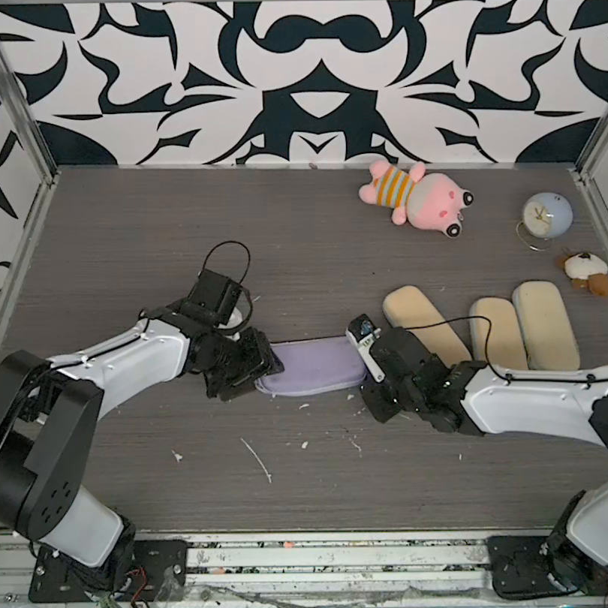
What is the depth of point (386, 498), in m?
0.816
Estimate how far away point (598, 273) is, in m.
1.023
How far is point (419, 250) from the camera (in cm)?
110.4
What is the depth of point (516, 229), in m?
1.124
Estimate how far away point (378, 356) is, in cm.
73.3
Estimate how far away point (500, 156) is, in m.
1.258
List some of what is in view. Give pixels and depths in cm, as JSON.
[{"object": "brown white plush toy", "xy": [585, 271], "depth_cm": 103.5}, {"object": "pink plush toy", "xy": [434, 201], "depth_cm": 109.1}, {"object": "blue alarm clock", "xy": [548, 215], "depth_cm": 104.5}]
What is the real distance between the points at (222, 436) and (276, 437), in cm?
8.3
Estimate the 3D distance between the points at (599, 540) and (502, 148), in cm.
82.0
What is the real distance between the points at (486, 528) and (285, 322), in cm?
43.3
